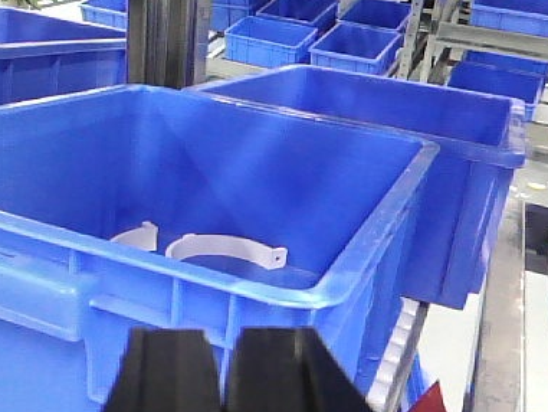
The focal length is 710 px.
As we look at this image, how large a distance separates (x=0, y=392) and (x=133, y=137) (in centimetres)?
40.5

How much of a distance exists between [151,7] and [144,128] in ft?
1.077

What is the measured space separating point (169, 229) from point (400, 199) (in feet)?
1.164

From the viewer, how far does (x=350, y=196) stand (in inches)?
27.19

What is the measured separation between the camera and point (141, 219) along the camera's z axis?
29.92 inches

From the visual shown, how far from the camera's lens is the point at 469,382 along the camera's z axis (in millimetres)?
595

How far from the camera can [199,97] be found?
718mm

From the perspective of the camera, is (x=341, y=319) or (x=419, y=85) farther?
(x=419, y=85)

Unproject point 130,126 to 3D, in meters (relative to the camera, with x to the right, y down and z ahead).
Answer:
(-0.148, -0.082, 0.722)

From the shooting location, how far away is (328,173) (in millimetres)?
694

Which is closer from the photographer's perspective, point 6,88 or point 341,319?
point 341,319

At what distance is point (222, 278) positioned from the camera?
302mm

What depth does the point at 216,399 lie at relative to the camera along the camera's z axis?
98 mm

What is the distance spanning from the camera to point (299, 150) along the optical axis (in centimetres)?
69.8

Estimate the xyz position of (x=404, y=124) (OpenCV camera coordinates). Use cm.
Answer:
(20.2, -12.6, 111.6)

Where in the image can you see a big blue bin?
[51,226]

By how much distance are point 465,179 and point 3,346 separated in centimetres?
46.8
